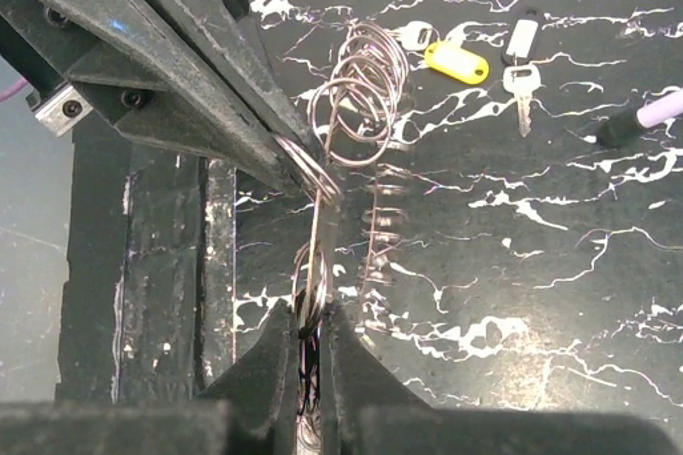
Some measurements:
Q: If the gripper slid straight sideways into the silver key near (522, 79), which side of the silver key near (522, 79), as the camera sees it, would take the hit, right or left?
A: Left
Q: Would a small rightward shift of the gripper, as seen by the wrist camera, take it away from or toward the silver key near (522, 79)?
A: Toward
